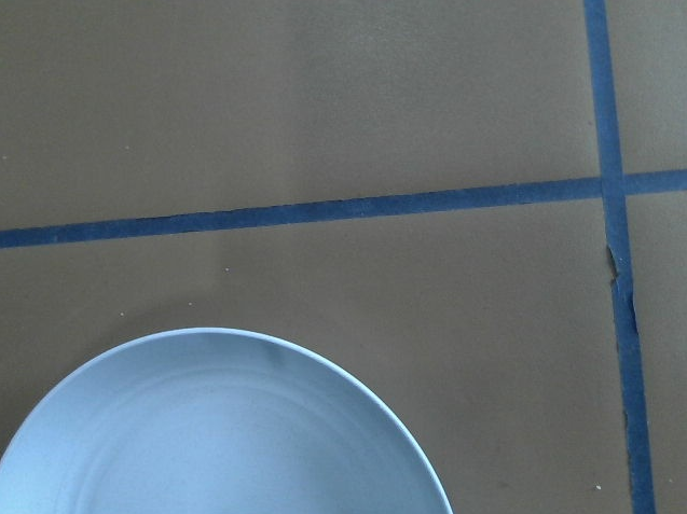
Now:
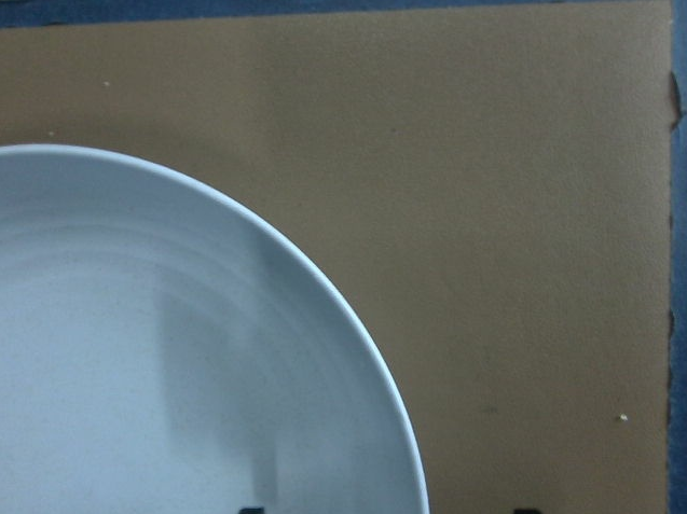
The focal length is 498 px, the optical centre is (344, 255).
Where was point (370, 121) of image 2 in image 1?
[405, 287]
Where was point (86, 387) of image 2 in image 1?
[221, 479]
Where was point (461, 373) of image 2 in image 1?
[480, 459]
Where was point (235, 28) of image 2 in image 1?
[311, 230]
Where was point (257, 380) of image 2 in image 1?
[339, 471]
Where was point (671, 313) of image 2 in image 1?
[624, 411]
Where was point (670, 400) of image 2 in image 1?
[631, 473]
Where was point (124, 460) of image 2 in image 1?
out of view
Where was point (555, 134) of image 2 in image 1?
[531, 290]
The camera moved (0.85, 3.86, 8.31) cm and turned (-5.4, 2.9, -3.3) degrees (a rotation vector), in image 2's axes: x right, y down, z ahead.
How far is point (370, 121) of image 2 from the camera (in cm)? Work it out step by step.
In image 1: (405, 287)
Lens distortion: small
Without the rotation = (405, 287) rotated by (5.4, -2.9, 3.3) degrees = (379, 243)
Shift in y = 243 - 121 = 122 px
Pixels from centre = 243 - 255 = -12 px
Depth = (focal length * move down - pixels from centre * move ahead) / shift = (498 * 3.86 - (-12) * 8.31) / 122 = (1922.28 - (-99.72)) / 122 = 2022 / 122 = 16.6 cm
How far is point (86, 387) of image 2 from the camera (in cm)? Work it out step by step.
In image 1: (221, 479)
Lens distortion: small
Without the rotation = (221, 479) rotated by (5.4, -2.9, 3.3) degrees = (188, 420)
Shift in x = 188 - 86 = 102 px
Pixels from centre = 188 - 344 = -156 px
Depth = (focal length * move right - pixels from centre * move ahead) / shift = (498 * 0.85 - (-156) * 8.31) / 102 = (423.3 - (-1296.36)) / 102 = 1719.66 / 102 = 16.9 cm
